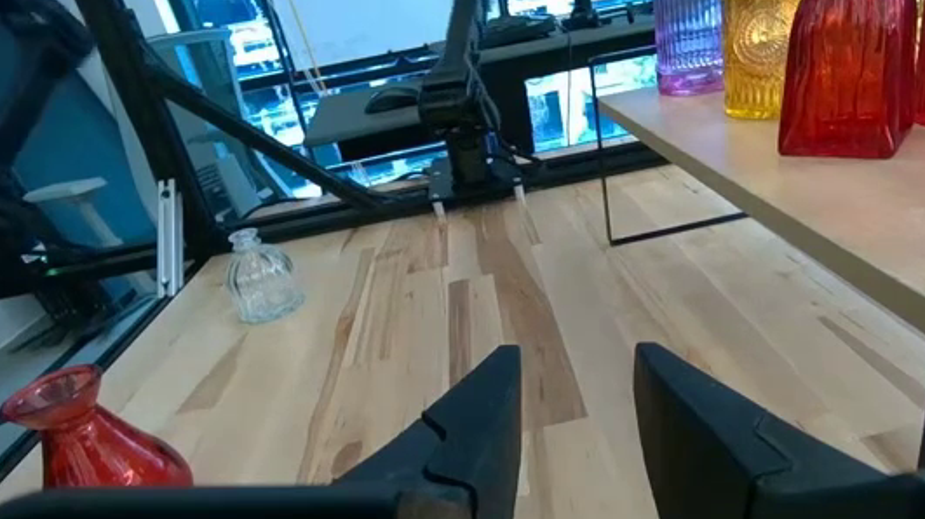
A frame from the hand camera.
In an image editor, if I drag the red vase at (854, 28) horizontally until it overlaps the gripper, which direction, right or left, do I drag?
left

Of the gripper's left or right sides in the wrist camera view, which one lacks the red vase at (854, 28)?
left

